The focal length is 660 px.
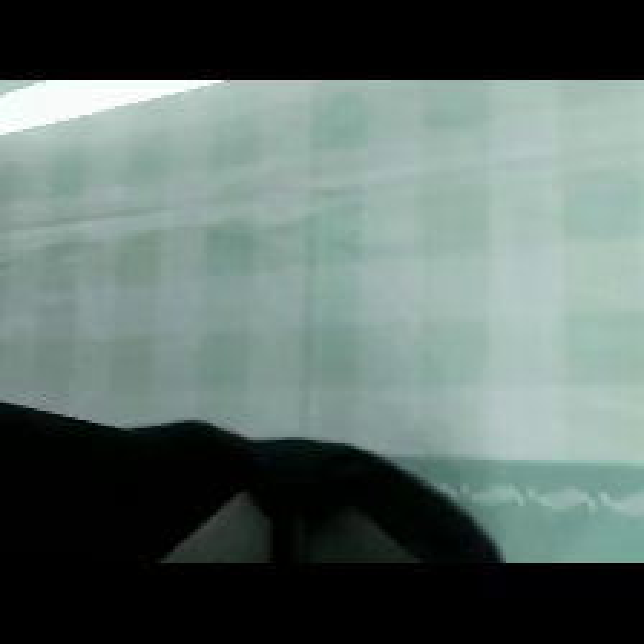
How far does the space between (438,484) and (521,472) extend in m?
0.046

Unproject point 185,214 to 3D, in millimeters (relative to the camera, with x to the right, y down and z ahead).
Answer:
(-71, -109, 500)

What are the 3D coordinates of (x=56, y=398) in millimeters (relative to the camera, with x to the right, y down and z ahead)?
(-179, 32, 529)

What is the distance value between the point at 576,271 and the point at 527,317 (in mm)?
36

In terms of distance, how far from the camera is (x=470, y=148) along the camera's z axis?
1.326ft

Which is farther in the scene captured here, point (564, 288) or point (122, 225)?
point (122, 225)

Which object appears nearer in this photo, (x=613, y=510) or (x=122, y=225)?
(x=613, y=510)

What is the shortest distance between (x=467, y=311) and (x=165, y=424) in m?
0.225

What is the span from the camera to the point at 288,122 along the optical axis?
46.6cm

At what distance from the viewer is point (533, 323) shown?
37.2cm

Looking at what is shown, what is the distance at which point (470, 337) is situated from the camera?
38.8 cm

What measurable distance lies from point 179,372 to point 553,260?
259 mm

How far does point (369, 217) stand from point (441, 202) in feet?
0.155

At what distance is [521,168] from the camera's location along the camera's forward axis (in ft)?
1.273

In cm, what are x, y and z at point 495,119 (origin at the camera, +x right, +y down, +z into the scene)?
(13.1, -14.4, 39.9)

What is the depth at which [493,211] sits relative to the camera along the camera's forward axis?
15.46 inches

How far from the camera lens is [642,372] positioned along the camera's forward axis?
0.343m

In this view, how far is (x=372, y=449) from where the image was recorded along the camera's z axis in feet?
1.315

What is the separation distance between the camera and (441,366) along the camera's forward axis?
15.44 inches

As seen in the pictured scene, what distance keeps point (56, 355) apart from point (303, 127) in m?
0.265
